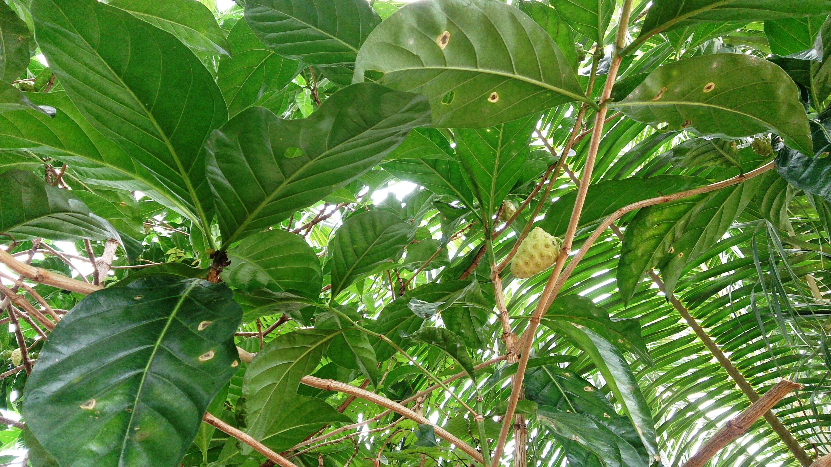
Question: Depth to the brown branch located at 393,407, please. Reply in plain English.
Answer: The brown branch located at 393,407 appears at a camera distance of 24.4 inches.

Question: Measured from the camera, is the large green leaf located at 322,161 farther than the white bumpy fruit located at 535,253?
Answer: No

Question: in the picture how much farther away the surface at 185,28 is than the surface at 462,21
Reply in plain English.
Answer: The distance from the camera to the surface at 185,28 minus the distance to the surface at 462,21 comes out to 9.8 inches.

